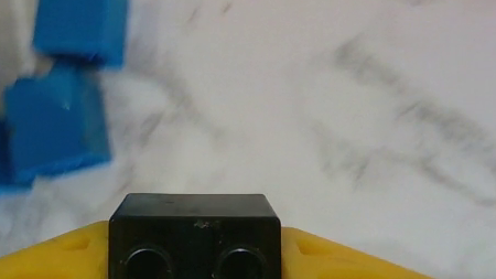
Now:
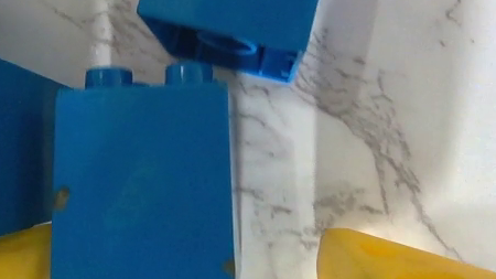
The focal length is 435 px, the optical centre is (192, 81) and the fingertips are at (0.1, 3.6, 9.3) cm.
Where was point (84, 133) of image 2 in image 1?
[18, 103]
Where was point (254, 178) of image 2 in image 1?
[113, 118]
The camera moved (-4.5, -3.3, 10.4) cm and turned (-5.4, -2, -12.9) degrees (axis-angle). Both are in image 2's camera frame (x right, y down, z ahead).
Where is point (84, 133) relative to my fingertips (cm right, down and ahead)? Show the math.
Match in image 1: (18, 103)
Lens distortion: small
With the camera's turn undone = (18, 103) rotated by (5.4, 2, 12.9) degrees = (39, 25)
Disparity in y = 25 - 133 = -108 px
Pixels from centre = 25 - 81 = -56 px
Depth = (focal length * move down - pixels from centre * move ahead) / disparity = (435 * (-3.3) - (-56) * 10.4) / (-108) = (-1435.5 - (-582.4)) / (-108) = -853.1 / (-108) = 7.9 cm
Right of the camera = (x - centre x) * depth / focal length = (84 - 192) * 7.9 / 435 = -2.0 cm
Down from the camera = (y - centre y) * depth / focal length = (133 - 81) * 7.9 / 435 = 0.9 cm
From the fingertips = (right, down, depth) - fingertips = (-2.0, 0.9, 7.9) - (0.1, 3.6, 9.3) = (-2.1, -2.7, -1.4) cm
Is that point where the fingertips would close? no
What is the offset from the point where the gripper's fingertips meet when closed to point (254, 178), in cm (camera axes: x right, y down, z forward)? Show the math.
Match in image 1: (113, 118)
Lens distortion: small
With the camera's turn undone = (113, 118) rotated by (5.4, 2, 12.9) degrees = (127, 60)
Disparity in x = 127 - 254 = -127 px
Pixels from centre = 127 - 192 = -65 px
Depth = (focal length * move right - pixels from centre * move ahead) / disparity = (435 * (-4.5) - (-65) * 10.4) / (-127) = (-1957.5 - (-676)) / (-127) = -1281.5 / (-127) = 10.1 cm
Right of the camera = (x - centre x) * depth / focal length = (254 - 192) * 10.1 / 435 = 1.4 cm
Down from the camera = (y - centre y) * depth / focal length = (178 - 81) * 10.1 / 435 = 2.3 cm
From the fingertips = (right, down, depth) - fingertips = (1.4, 2.3, 10.1) - (0.1, 3.6, 9.3) = (1.3, -1.3, 0.8) cm
Is that point where the fingertips would close? maybe
